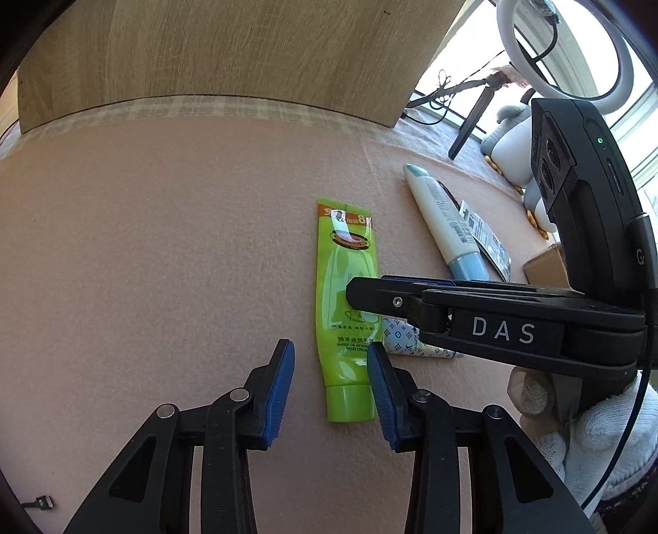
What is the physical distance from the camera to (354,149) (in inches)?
9.39

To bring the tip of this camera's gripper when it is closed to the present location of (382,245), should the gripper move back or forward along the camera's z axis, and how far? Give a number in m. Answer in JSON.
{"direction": "forward", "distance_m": 0.065}

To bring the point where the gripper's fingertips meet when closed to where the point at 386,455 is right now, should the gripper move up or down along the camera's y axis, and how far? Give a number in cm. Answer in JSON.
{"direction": "down", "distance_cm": 7.6}

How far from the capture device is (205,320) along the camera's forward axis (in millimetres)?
125

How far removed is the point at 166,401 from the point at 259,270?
94mm

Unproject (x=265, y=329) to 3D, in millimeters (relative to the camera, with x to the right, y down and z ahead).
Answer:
(-36, 27, 137)

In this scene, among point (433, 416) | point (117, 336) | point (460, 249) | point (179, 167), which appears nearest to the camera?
point (433, 416)

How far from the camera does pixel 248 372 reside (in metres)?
0.124

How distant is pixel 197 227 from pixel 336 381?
0.125m

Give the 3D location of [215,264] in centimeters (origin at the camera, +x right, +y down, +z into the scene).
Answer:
(-6.8, -0.9, 14.0)

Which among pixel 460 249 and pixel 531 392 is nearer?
pixel 531 392

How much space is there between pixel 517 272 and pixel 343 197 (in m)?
0.268

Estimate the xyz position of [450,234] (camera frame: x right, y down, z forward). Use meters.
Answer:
(0.105, -0.040, 0.202)

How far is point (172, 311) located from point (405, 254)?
0.173 metres

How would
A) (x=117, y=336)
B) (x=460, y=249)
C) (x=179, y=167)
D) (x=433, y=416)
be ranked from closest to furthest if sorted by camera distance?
(x=433, y=416) → (x=117, y=336) → (x=179, y=167) → (x=460, y=249)

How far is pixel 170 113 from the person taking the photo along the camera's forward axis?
0.566 feet

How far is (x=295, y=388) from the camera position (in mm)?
129

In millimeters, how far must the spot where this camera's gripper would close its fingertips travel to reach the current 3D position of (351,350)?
12

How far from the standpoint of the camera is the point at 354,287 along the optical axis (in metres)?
0.138

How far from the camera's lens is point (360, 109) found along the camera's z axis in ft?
0.876

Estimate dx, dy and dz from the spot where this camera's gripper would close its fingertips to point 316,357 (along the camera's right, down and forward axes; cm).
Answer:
(-0.8, 1.0, 1.0)

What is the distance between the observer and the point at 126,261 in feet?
0.383

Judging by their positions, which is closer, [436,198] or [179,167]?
[179,167]

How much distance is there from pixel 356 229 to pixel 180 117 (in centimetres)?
20.3

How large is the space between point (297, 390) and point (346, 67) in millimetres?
317

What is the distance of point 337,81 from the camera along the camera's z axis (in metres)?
0.228

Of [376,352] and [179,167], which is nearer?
[376,352]
